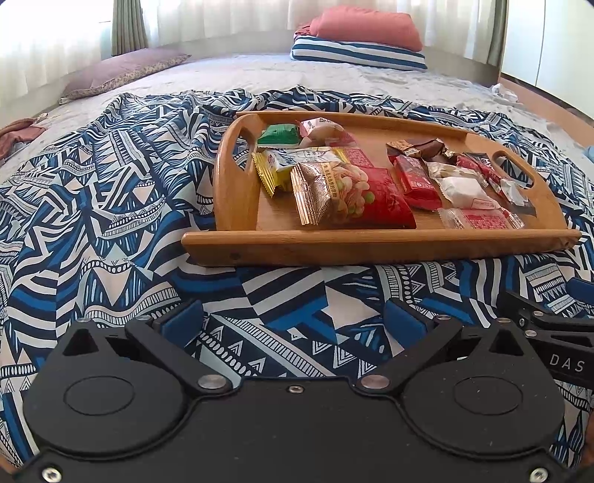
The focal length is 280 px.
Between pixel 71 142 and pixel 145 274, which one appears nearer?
pixel 145 274

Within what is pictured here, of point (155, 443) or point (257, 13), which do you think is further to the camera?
point (257, 13)

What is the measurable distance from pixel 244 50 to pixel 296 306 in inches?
63.69

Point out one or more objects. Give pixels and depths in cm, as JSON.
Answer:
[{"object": "blue patterned cloth", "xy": [104, 207], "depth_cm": 21.0}, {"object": "green packet", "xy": [278, 135], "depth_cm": 25.2}, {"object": "wooden tray", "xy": [371, 249], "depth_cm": 16.2}, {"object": "purple pillow", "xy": [123, 73], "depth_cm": 90.9}, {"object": "pink packet", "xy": [323, 132], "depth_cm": 27.8}]

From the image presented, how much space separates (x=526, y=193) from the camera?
0.776 feet

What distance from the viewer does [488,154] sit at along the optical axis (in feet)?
0.998

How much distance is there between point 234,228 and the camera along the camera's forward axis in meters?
0.169

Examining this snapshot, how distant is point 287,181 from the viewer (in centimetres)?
20.9

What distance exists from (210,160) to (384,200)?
0.519 feet

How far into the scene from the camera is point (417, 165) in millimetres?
239

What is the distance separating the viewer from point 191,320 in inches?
4.56

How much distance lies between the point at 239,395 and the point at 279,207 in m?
0.162

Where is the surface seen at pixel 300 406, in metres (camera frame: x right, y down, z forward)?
(0.001, 0.038, 0.052)

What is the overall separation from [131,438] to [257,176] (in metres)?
0.215

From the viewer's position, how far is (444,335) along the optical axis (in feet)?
0.253

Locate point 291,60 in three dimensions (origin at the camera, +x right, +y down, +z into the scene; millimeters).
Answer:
(-17, -739, 1020)

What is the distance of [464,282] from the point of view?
16.2 cm

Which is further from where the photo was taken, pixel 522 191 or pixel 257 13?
pixel 257 13
